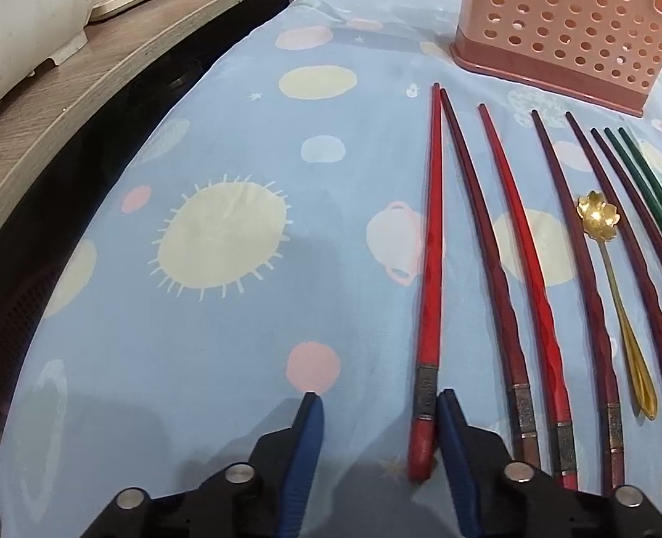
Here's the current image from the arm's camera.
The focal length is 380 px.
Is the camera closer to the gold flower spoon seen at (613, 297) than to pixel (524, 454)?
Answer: no
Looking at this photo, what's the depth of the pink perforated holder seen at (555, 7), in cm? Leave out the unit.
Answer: 19
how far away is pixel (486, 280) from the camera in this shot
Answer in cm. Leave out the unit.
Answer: 15
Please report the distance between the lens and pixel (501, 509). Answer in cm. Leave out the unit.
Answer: 6
